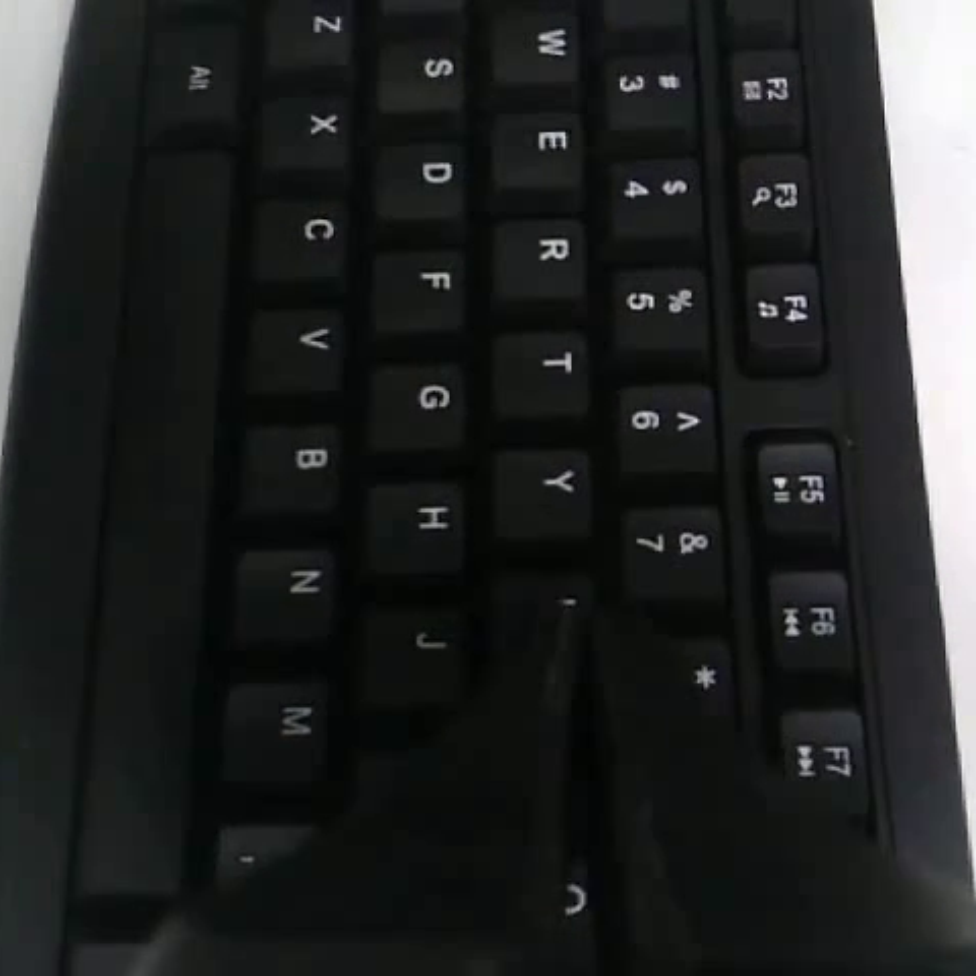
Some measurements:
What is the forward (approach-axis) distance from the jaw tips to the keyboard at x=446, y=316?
About 0.053 metres

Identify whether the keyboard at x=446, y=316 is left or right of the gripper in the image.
Left

